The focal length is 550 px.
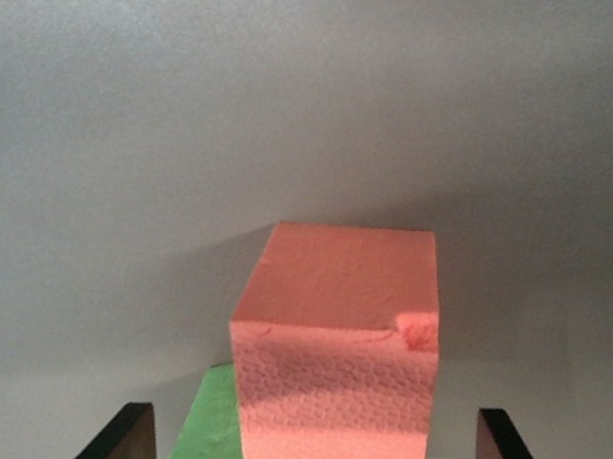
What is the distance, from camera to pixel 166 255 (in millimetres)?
223

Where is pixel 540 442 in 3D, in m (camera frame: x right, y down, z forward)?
(0.109, 0.099, 0.245)

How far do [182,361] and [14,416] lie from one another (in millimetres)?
100

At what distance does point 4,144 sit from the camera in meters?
0.210

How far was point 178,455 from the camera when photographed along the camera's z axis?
207 mm

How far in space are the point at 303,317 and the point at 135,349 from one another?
12.2cm

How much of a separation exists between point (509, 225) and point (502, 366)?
68 millimetres

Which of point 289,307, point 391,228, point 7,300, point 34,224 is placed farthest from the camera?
point 7,300

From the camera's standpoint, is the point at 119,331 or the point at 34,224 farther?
the point at 119,331

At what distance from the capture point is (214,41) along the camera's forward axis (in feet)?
0.595

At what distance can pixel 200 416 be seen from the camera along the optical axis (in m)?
0.223

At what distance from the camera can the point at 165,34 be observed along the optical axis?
7.20 inches

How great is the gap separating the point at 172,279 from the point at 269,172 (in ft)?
0.213

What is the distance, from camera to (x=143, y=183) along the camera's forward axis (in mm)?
210

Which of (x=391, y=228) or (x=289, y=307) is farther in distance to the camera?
(x=391, y=228)

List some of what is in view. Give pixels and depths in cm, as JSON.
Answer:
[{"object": "orange block", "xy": [340, 344], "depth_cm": 15.4}]

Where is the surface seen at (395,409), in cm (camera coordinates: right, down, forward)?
(2.7, 5.4, 16.2)

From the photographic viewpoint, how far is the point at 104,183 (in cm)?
21.2
